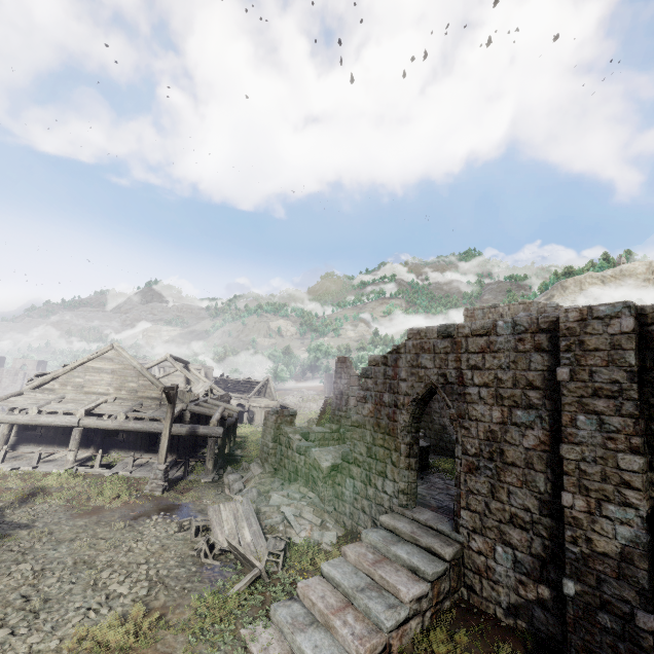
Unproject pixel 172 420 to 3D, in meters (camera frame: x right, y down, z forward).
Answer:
(-7.21, 4.39, 15.34)

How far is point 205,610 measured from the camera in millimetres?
7646

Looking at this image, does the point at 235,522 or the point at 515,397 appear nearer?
the point at 515,397

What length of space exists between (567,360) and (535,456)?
95.7 inches

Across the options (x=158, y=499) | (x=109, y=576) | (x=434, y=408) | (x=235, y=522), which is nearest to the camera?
(x=109, y=576)

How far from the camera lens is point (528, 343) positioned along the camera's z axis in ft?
27.7

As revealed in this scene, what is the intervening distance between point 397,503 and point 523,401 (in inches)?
208

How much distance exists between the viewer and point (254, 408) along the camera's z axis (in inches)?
1650

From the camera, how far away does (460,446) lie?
9.35 m

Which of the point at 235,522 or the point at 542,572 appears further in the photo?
the point at 235,522

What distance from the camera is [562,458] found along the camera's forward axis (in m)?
7.14

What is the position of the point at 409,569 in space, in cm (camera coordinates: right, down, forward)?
(211, 619, 836)

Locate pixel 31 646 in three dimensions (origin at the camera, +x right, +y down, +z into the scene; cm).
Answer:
(-581, 630, 647)

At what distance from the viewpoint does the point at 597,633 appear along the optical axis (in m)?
6.25

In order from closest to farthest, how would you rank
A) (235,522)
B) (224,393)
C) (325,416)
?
(235,522) < (325,416) < (224,393)

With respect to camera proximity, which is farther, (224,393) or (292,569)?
(224,393)

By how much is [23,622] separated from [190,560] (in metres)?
3.77

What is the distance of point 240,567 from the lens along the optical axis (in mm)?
9685

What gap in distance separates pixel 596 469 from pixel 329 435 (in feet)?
47.6

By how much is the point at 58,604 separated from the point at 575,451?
12.1 metres

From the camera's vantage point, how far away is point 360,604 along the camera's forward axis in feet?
24.9

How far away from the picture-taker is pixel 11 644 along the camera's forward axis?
255 inches

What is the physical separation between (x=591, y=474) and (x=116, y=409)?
20.1 metres
